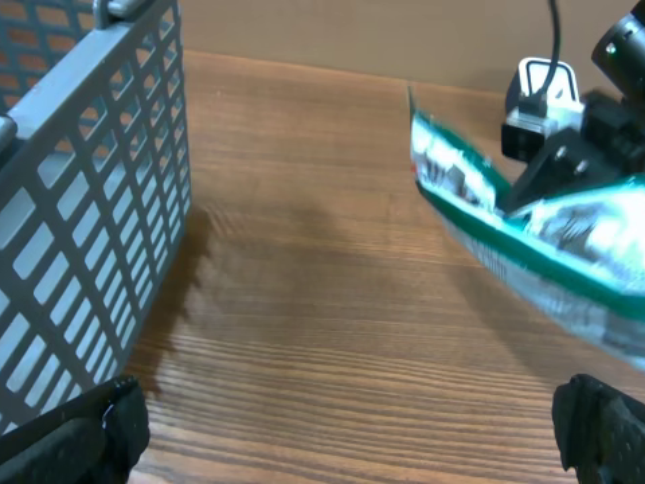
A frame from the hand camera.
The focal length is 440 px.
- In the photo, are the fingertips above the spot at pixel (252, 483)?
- Yes.
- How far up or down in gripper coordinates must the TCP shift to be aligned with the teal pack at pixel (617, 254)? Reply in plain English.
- The up/down move of the end effector in its own frame that lines it up with the teal pack at pixel (617, 254) is 4.1 centimetres down.
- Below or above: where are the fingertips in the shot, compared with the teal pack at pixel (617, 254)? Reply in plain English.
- The fingertips appear below the teal pack at pixel (617, 254) in the shot.
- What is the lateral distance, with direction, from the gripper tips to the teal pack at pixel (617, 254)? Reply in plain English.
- Measured sideways from the fingers, the position of the teal pack is 14.7 centimetres right.
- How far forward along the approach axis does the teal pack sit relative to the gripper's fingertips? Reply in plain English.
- For the fingertips to be even with the teal pack, the arm must advance 14.6 centimetres.
